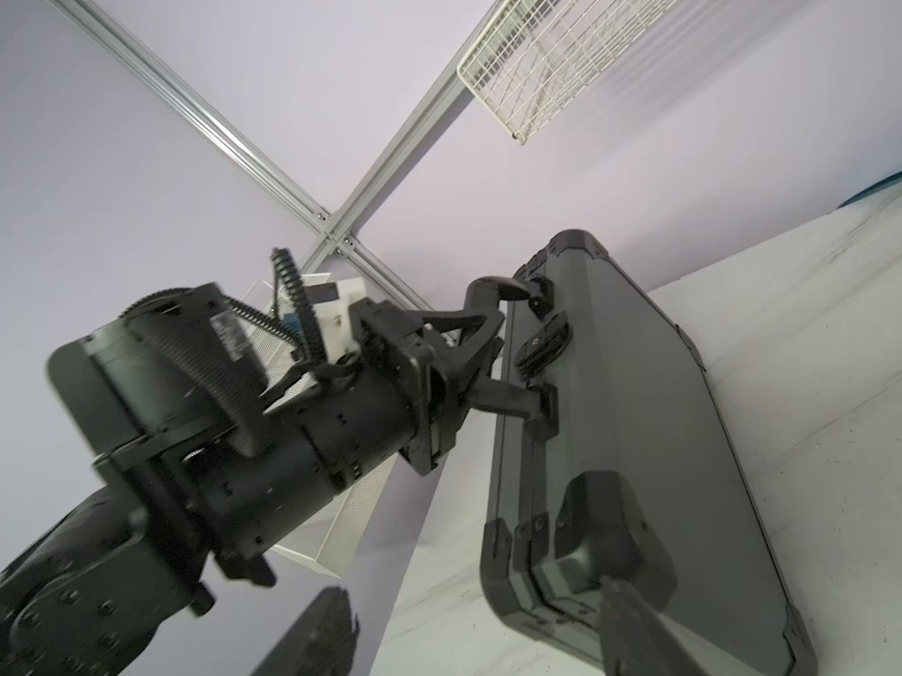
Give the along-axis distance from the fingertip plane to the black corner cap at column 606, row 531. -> 8.6 cm
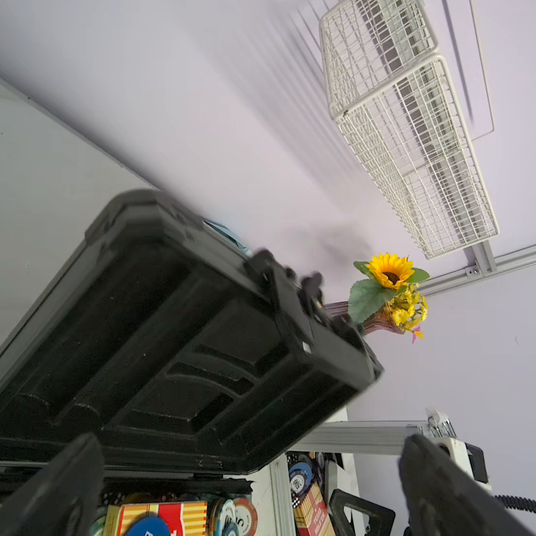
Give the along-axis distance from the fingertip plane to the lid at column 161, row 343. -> 9.5 cm
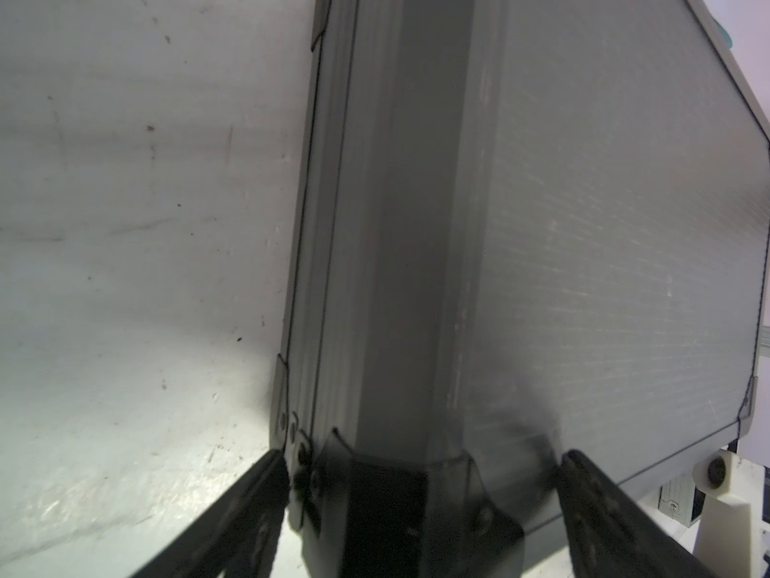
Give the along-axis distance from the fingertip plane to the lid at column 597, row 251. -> 3.4 cm
